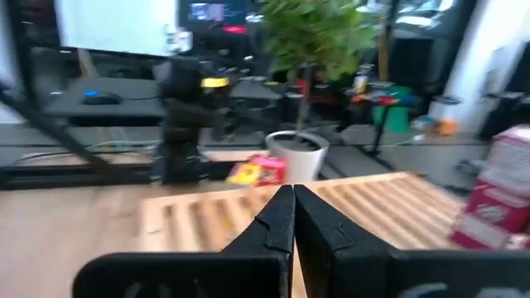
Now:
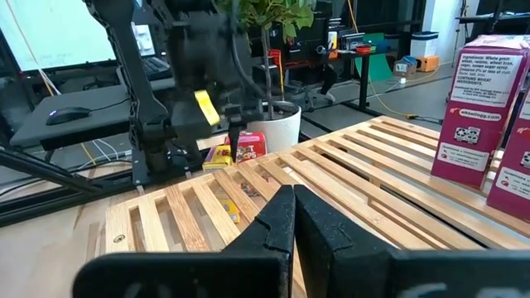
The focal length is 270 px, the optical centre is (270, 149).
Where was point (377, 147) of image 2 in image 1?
[397, 202]
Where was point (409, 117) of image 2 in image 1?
[418, 174]
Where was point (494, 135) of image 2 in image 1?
[517, 219]
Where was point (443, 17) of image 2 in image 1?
[468, 87]
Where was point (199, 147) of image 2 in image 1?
[220, 158]
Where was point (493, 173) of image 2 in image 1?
hidden
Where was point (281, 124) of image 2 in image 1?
[304, 156]
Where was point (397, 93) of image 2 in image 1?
[410, 149]
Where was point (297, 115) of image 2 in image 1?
[322, 151]
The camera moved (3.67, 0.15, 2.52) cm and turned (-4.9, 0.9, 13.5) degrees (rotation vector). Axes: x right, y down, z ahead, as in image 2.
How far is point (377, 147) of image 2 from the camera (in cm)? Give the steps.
Same point in image 1: (397, 202)
Lens distortion: small
With the camera's turn undone = (397, 202) rotated by (4.9, -0.9, -13.5) degrees = (397, 148)
Disparity in x = 397 - 377 = 20 px
Pixels from centre = 397 - 270 = 127 px
Depth = (focal length * move right - pixels from centre * move ahead) / disparity = (270 * 3.67 - 127 * 2.52) / 20 = (990.9 - 320.04) / 20 = 670.86 / 20 = 33.5 cm
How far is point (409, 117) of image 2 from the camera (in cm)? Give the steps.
Same point in image 1: (418, 174)
Lens distortion: small
With the camera's turn undone = (418, 174) rotated by (4.9, -0.9, -13.5) degrees = (412, 116)
Disparity in x = 412 - 409 = 3 px, too small to triangulate
Depth ~ 298.2 cm
